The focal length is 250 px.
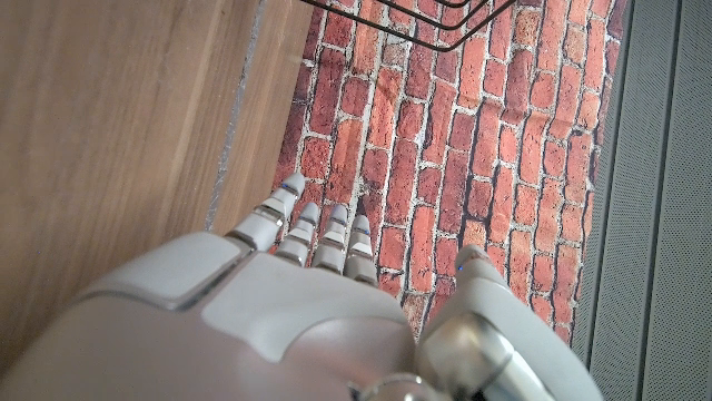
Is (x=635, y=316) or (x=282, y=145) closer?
(x=282, y=145)

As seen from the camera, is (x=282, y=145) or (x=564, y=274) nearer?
(x=282, y=145)

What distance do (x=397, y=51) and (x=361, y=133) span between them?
0.202 m

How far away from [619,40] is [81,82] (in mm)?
1081

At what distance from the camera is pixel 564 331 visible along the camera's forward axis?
63.3cm

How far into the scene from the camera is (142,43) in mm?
140

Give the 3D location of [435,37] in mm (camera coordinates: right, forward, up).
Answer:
(185, 611, 390)

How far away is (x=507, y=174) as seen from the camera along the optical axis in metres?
0.632

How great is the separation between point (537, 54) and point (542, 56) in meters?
0.013

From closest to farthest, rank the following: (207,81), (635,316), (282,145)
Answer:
1. (207,81)
2. (282,145)
3. (635,316)

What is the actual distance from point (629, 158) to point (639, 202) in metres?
0.220

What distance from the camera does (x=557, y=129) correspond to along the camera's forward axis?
65.4 centimetres

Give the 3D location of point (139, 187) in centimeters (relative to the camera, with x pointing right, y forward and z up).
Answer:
(-14.2, 16.0, 1.3)

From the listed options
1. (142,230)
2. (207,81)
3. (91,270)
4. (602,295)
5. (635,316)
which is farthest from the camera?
(602,295)

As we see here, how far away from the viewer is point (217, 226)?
11.50 inches

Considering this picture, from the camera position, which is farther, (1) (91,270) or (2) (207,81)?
(2) (207,81)

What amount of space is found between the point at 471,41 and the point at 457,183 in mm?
333

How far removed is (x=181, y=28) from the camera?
16.6 cm

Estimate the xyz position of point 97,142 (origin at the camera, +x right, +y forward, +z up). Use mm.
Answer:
(-133, 126, 32)

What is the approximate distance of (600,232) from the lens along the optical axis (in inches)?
50.40

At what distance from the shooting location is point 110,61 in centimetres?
12.3

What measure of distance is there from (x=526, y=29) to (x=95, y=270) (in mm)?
899

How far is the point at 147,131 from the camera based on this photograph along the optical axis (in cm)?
15.7
